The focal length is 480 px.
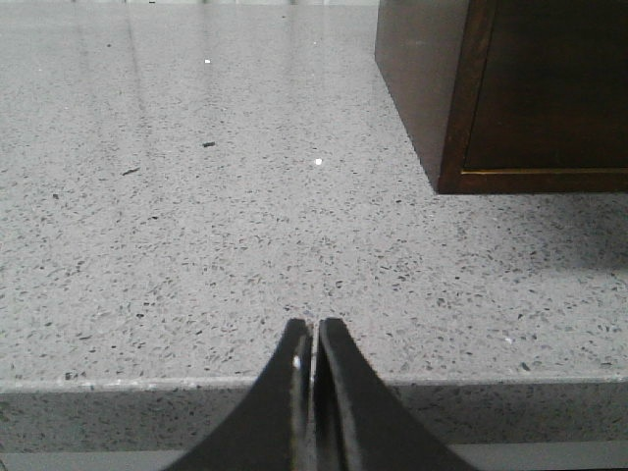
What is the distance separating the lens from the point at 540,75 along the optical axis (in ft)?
0.752

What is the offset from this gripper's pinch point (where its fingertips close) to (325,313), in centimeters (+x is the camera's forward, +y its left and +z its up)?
(7.9, -0.5, -0.6)

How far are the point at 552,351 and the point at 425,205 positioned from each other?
0.333 feet

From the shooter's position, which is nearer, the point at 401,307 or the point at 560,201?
the point at 401,307

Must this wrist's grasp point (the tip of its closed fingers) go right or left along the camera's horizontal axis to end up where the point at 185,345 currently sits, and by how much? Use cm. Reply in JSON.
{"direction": "left", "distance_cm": 4.8}

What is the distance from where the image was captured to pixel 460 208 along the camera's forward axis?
25.6 cm

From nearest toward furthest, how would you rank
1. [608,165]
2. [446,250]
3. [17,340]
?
1. [17,340]
2. [446,250]
3. [608,165]

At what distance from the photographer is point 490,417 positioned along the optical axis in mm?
175

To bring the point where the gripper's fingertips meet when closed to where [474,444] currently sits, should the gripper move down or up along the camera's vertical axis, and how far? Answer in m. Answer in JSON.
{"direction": "down", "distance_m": 0.053}

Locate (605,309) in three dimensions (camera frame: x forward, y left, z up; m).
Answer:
(0.195, -0.117, -0.037)

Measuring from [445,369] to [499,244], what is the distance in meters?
0.082

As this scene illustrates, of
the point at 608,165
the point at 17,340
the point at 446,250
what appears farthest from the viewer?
the point at 608,165

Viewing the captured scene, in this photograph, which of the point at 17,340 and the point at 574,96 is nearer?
the point at 17,340

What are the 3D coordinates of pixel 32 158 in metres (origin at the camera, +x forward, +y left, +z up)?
(0.308, 0.177, 0.036)

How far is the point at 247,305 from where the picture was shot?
19.9 cm

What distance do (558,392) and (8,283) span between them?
225 millimetres

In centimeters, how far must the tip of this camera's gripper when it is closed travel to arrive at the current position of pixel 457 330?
9.1

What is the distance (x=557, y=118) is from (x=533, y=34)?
45 millimetres

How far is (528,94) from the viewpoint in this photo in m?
0.234

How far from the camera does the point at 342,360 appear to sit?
0.091 m

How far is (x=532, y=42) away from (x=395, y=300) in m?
0.132

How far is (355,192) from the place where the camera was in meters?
0.270

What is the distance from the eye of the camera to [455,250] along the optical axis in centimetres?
22.7

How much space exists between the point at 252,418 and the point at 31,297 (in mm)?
172

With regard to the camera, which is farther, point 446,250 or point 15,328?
point 446,250

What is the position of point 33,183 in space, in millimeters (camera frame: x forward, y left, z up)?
(282, 162, 19)

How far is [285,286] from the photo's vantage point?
20.8 cm
